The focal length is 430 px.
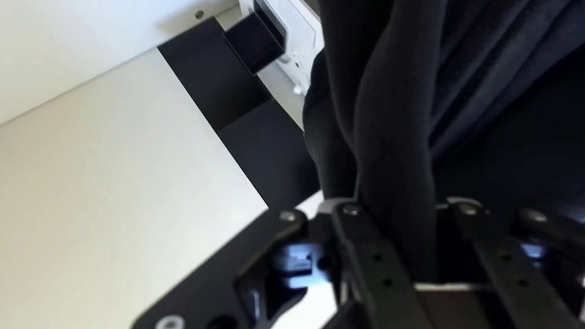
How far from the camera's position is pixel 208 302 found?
0.300ft

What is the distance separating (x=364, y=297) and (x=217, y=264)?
0.038 metres

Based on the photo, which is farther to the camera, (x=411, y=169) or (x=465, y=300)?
(x=411, y=169)

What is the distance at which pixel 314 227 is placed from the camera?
128 mm

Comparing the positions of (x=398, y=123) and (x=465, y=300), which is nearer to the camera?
(x=465, y=300)

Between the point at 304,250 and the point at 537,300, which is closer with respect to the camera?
the point at 537,300

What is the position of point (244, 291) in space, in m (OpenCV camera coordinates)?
(-0.011, 0.029, 0.099)

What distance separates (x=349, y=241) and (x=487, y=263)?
1.28 inches

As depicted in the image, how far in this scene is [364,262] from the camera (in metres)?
0.096

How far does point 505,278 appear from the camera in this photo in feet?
0.296

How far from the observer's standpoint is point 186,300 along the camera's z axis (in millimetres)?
92

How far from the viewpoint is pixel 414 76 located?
125 mm

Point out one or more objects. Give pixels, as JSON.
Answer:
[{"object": "black jersey", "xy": [491, 71]}]

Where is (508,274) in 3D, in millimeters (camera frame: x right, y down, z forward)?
(47, 24, 91)

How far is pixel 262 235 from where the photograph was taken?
115mm

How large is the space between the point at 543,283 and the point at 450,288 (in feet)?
0.063

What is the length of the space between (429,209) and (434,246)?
0.012 m

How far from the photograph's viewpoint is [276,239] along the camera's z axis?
0.372ft
